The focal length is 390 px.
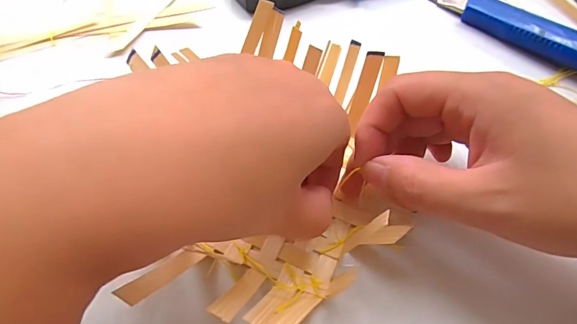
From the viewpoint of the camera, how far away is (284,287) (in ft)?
0.61

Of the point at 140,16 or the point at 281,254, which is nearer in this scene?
the point at 281,254

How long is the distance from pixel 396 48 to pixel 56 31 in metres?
0.25

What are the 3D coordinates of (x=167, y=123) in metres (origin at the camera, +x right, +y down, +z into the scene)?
(-0.034, -0.011, 0.113)

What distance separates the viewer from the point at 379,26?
30.8cm

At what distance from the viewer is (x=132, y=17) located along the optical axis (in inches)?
11.32

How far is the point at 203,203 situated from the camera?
11.0cm

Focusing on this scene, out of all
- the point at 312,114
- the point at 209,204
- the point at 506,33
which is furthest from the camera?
the point at 506,33

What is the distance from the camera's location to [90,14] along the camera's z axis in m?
0.29

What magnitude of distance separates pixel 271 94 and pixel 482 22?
24.4 centimetres

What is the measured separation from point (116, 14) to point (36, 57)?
62 mm

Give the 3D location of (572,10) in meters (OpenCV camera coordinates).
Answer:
(0.245, -0.131, 0.321)

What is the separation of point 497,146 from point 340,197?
0.09m

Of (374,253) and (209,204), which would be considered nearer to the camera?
(209,204)

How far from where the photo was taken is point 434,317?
186mm

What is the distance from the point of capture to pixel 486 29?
29.5 centimetres

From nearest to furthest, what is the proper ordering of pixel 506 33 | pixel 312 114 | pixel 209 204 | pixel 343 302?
pixel 209 204 → pixel 312 114 → pixel 343 302 → pixel 506 33

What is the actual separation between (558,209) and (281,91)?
108mm

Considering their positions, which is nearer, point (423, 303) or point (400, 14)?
point (423, 303)

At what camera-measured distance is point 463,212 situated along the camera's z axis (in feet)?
0.50

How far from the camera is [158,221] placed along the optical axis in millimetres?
104

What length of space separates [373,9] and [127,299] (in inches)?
10.87

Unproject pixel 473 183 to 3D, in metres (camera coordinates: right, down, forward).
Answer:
(0.073, 0.008, 0.151)
